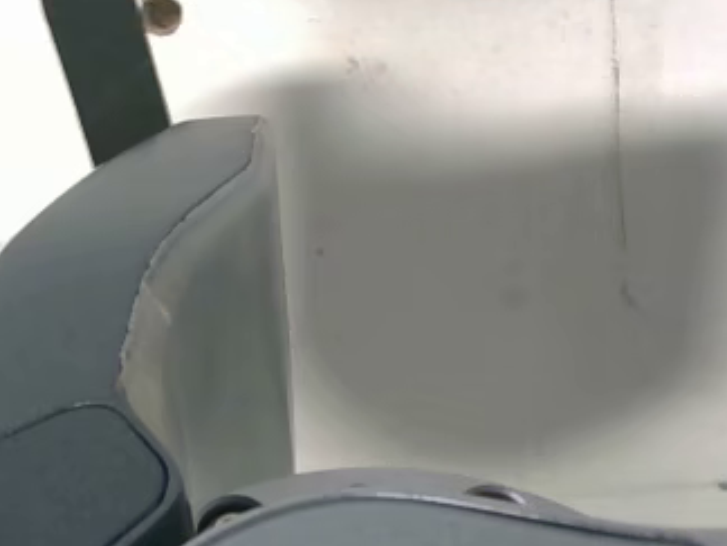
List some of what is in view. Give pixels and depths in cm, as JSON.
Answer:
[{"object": "strip", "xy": [106, 68], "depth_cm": 17.7}]

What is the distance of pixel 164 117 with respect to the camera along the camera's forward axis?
7.22 inches

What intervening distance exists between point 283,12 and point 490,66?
0.04 m

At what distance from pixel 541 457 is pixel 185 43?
0.452 ft

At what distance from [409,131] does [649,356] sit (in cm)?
8.2

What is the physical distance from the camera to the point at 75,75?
17.8cm

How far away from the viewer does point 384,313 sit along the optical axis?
0.691 ft

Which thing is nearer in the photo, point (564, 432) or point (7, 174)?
point (7, 174)

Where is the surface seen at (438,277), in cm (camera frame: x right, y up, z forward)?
(1.7, -0.1, 20.5)

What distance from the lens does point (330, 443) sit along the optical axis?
0.759 ft

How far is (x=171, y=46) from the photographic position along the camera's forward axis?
0.17 meters

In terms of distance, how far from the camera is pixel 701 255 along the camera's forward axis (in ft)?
0.67

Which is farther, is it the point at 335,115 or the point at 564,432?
the point at 564,432

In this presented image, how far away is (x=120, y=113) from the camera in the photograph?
0.599 feet

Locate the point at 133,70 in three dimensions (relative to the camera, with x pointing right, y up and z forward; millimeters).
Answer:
(-48, 42, 178)

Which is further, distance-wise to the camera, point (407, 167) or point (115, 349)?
point (407, 167)

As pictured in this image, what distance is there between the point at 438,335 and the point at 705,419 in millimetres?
70

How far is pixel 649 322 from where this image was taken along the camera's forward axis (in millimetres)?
212
